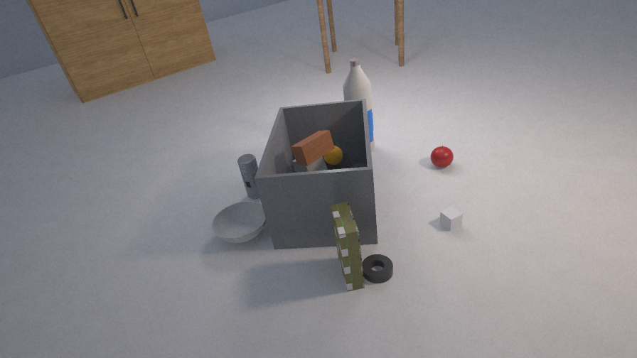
Operator: Give the depth of the ball @ column 333, row 156 relative to the camera. Round it.
Robot: 43 in.
Operator: Which is the far one, the point at column 445, row 42 or the bowl @ column 239, row 221?
Robot: The point at column 445, row 42.
Operator: Please give distance of the can @ column 249, row 174 from the bowl @ column 239, row 221. Round it.
Robot: 6 in.
Operator: What's the depth of the block @ column 313, row 148 in this frame? Round it.
Robot: 38 in.
Operator: Estimate the camera's range to the can @ column 249, row 174. Round it.
Robot: 43 in.
Operator: The point at column 375, row 236 — depth? Round it.
Robot: 36 in.
Operator: Estimate the real-world distance between the block @ column 313, row 148 and the ball @ column 333, row 156. Round it.
Robot: 5 in.
Operator: Distance from the point at column 433, row 160 to the point at column 324, row 199? Round it.
Robot: 18 in.
